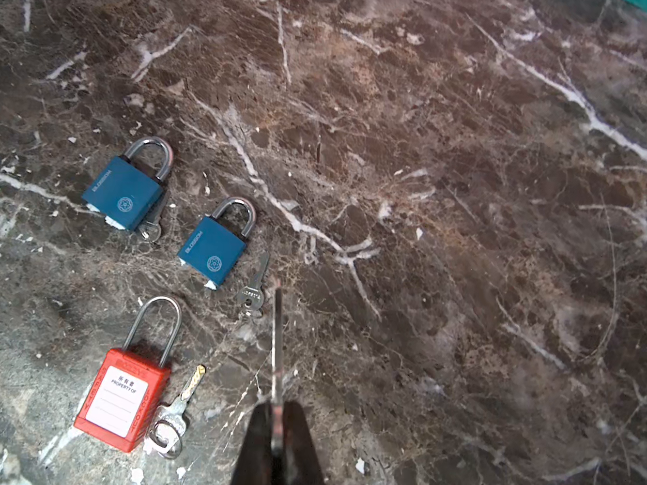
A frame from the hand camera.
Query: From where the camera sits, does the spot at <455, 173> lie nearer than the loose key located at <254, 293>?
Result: no
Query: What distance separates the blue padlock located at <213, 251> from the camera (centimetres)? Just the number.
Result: 22.3
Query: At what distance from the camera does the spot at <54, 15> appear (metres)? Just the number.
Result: 0.259
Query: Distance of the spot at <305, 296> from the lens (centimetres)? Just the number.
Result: 24.2
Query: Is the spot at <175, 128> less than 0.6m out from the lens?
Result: yes
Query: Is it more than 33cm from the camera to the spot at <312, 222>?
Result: no
